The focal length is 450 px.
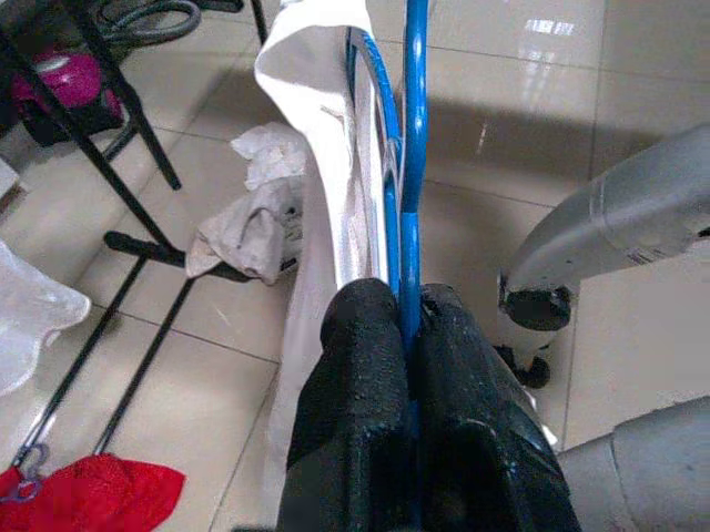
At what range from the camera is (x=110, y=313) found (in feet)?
3.12

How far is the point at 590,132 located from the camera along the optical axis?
1.13 metres

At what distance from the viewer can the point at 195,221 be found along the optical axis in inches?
42.13

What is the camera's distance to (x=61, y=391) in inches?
34.21

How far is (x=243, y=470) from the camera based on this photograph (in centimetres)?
78.9

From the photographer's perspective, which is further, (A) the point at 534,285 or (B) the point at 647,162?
(A) the point at 534,285

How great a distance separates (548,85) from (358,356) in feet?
4.48

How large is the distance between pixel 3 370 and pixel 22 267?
16.9 centimetres

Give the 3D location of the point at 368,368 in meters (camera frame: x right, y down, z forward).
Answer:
(0.001, 0.015, 0.065)

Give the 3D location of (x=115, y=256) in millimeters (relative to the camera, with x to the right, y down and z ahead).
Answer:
(-555, -24, 1019)

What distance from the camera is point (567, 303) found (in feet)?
1.77

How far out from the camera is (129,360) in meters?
0.90

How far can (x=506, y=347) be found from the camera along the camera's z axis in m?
0.69

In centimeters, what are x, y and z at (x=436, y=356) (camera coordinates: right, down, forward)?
(1.2, 1.4, 7.0)

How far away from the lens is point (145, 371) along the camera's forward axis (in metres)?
0.89

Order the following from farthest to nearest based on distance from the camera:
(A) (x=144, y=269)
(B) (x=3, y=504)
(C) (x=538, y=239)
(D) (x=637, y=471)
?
(A) (x=144, y=269), (B) (x=3, y=504), (C) (x=538, y=239), (D) (x=637, y=471)

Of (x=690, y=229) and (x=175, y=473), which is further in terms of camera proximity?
(x=175, y=473)

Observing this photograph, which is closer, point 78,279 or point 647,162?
point 647,162

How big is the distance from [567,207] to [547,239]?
0.137ft

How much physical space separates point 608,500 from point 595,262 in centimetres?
22.3

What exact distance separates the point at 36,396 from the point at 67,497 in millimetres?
230

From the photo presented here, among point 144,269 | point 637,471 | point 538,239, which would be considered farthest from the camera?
point 144,269

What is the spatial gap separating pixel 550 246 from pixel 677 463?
24.3 cm
